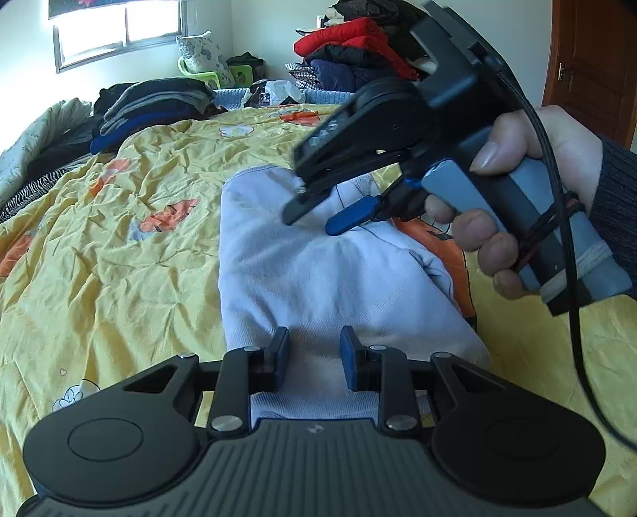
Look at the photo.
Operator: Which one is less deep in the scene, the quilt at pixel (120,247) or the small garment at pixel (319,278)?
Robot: The small garment
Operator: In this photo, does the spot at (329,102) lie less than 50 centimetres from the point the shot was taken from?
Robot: No
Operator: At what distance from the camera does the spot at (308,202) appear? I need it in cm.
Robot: Around 19.3 centimetres
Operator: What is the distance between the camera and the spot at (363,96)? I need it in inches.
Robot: Around 4.7 inches
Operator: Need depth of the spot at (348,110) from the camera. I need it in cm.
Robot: Around 12.9 centimetres
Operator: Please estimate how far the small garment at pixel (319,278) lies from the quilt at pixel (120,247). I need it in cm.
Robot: Around 20.6 centimetres
